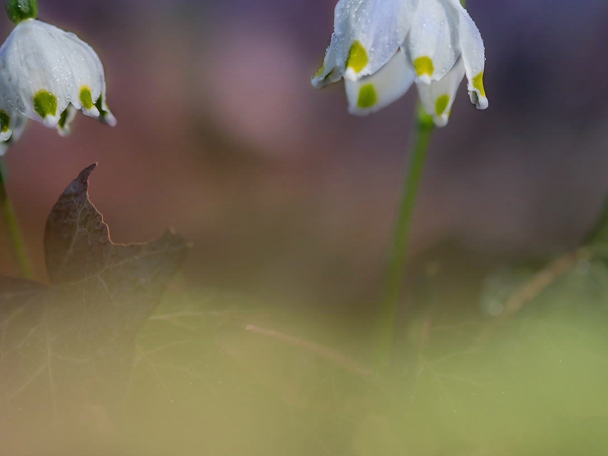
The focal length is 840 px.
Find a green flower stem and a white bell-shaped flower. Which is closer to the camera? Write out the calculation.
Green flower stem: at (423, 126), depth ≈ 16.1 cm
White bell-shaped flower: at (404, 46), depth ≈ 13.7 cm
Depths: 13.7 < 16.1
Closer: white bell-shaped flower
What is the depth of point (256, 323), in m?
0.14
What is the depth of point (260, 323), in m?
0.14
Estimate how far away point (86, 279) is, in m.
0.12
